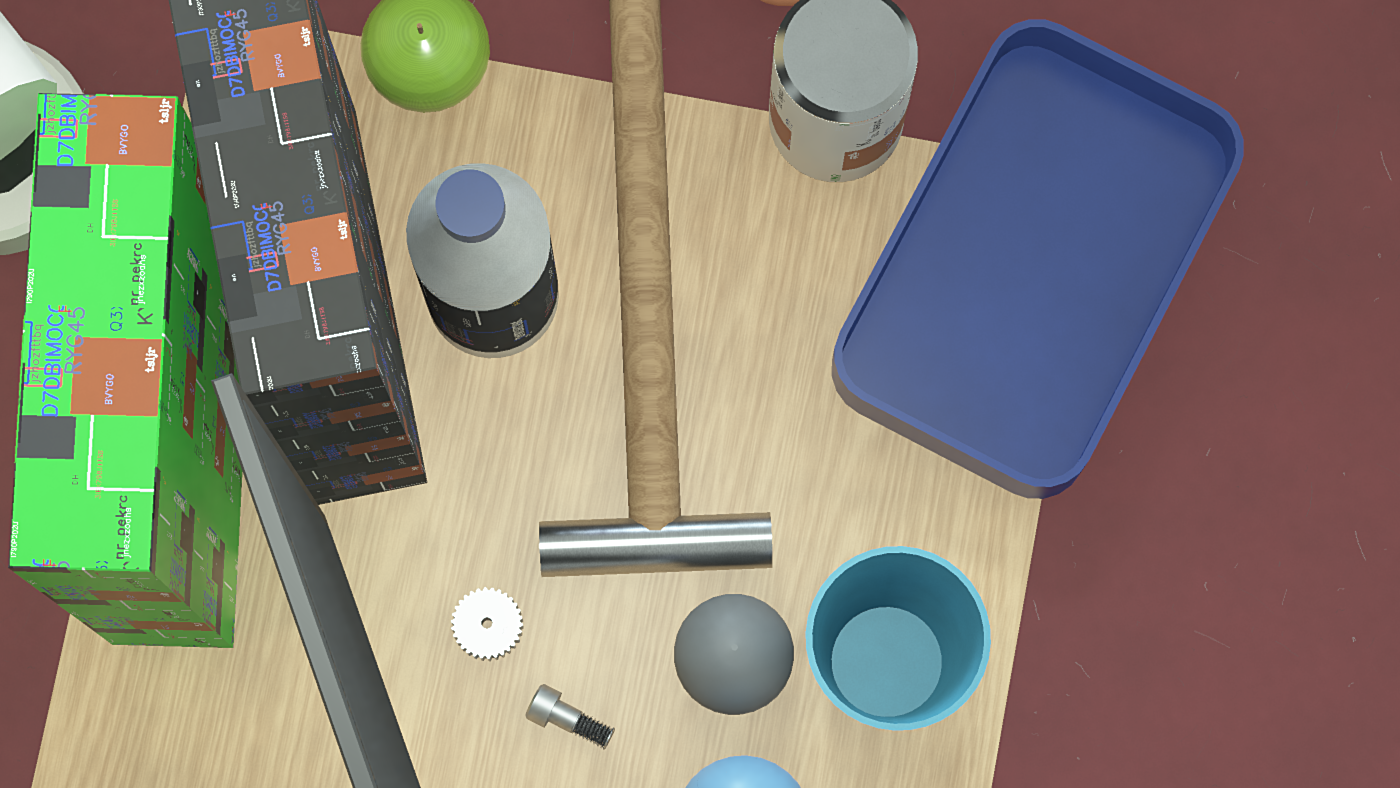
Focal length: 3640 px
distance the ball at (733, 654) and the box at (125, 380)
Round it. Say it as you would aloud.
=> one foot
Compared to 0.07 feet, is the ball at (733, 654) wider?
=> yes
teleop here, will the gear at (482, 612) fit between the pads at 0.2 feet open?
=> yes
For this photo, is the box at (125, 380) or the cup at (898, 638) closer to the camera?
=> the box
